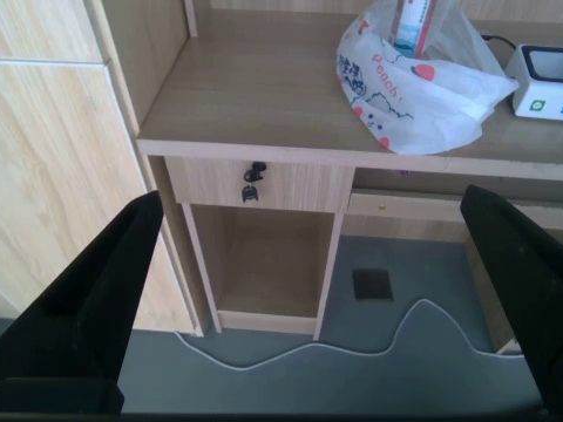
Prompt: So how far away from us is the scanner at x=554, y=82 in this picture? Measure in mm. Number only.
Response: 556

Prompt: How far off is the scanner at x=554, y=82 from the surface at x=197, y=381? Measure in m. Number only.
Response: 0.93

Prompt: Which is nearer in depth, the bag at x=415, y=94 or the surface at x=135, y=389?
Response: bag at x=415, y=94

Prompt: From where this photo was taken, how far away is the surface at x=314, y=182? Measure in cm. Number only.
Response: 59

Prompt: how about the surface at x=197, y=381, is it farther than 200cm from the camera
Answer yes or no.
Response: no

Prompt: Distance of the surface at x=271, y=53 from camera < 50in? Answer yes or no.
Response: yes

